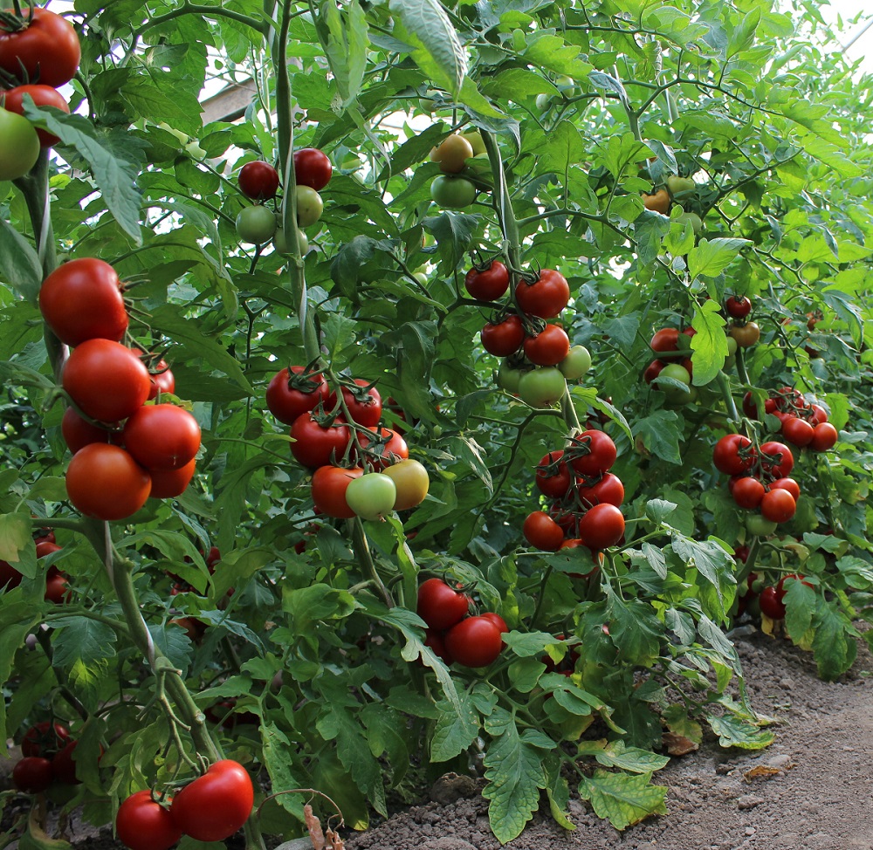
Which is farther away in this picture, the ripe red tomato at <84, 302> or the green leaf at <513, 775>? The green leaf.
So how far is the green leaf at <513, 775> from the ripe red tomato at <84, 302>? 0.69 metres.
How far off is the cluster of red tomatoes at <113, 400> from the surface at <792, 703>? 1.19 metres.
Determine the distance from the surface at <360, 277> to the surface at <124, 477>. 0.56 metres.
